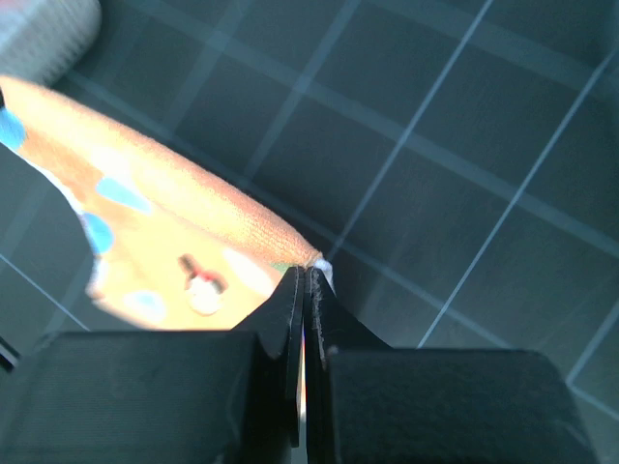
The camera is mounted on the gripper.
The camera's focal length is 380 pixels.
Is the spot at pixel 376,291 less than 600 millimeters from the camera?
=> Yes.
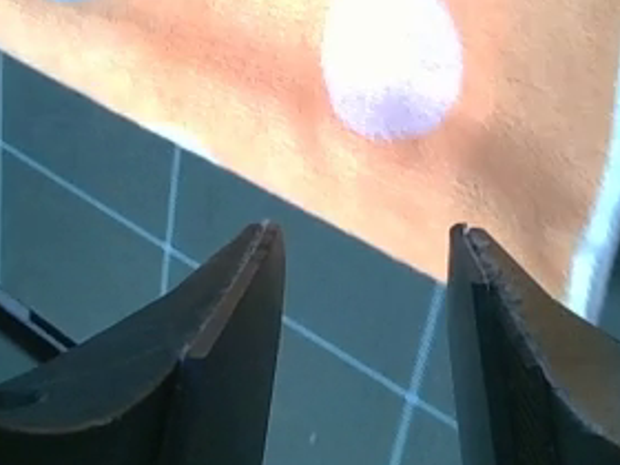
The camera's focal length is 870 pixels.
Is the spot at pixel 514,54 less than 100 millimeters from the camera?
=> No.
